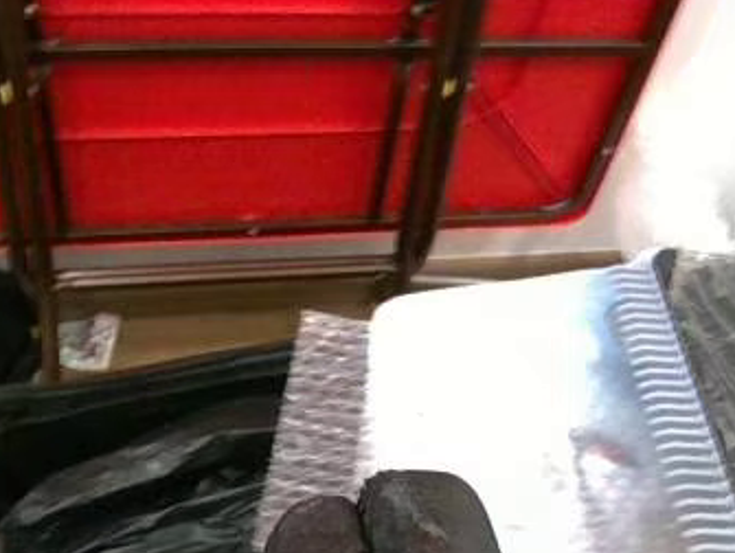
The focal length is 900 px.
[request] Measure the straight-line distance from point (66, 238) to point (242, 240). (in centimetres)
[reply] I get 17.9 cm.
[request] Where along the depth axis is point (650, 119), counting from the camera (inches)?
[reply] It's roughly 41.9 in from the lens.
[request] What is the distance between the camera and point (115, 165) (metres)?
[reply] That's 0.865 m.
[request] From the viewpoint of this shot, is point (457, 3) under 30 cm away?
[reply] No.
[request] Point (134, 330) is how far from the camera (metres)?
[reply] Depth: 1.072 m.
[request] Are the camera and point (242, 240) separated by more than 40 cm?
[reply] Yes.
